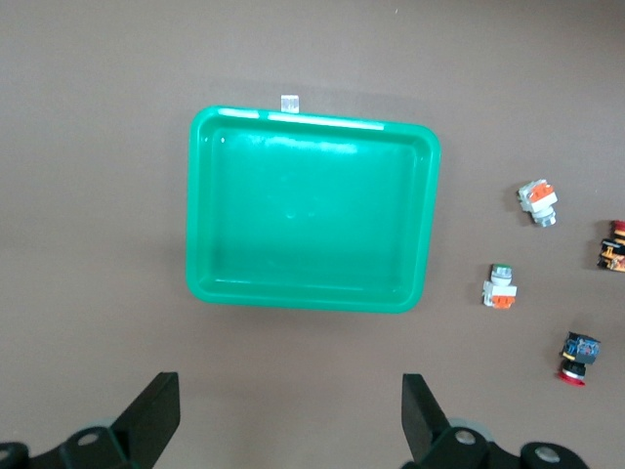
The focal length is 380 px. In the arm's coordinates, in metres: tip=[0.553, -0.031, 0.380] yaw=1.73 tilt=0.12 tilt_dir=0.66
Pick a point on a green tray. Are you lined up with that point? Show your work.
Green tray: at (311, 207)
Going straight down, the gripper lands at: (292, 231)
Offset right in the image ~ 0.027 m
Offset up in the image ~ 0.033 m
Image right, in the arm's axes = (cos(yaw), sin(yaw)) = (cos(1.73), sin(1.73)) = (-0.159, 0.987)
Image up, in the arm's axes = (-sin(yaw), cos(yaw)) = (-0.987, -0.159)
Move = offset right * image right + offset up * image up = 0.027 * (-0.159, 0.987) + 0.033 * (-0.987, -0.159) = (-0.037, 0.021) m
Goal = tip + move = (0.553, -0.031) + (-0.037, 0.021) = (0.516, -0.010) m
Length of the move = sqrt((-0.037)**2 + 0.021**2) = 0.043 m
Lined up (within 0.02 m)? 0.043 >= 0.02, so no
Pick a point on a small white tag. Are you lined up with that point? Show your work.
Small white tag: at (289, 100)
Going straight down, the gripper lands at: (292, 231)
Offset right in the image ~ 0.002 m
Offset up in the image ~ 0.180 m
Image right, in the arm's axes = (cos(yaw), sin(yaw)) = (cos(1.73), sin(1.73)) = (-0.159, 0.987)
Image up, in the arm's axes = (-sin(yaw), cos(yaw)) = (-0.987, -0.159)
Move = offset right * image right + offset up * image up = 0.002 * (-0.159, 0.987) + 0.180 * (-0.987, -0.159) = (-0.178, -0.027) m
Goal = tip + move = (0.553, -0.031) + (-0.178, -0.027) = (0.375, -0.058) m
Length of the move = sqrt((-0.178)**2 + (-0.027)**2) = 0.180 m
Lined up (within 0.02 m)? 0.180 >= 0.02, so no
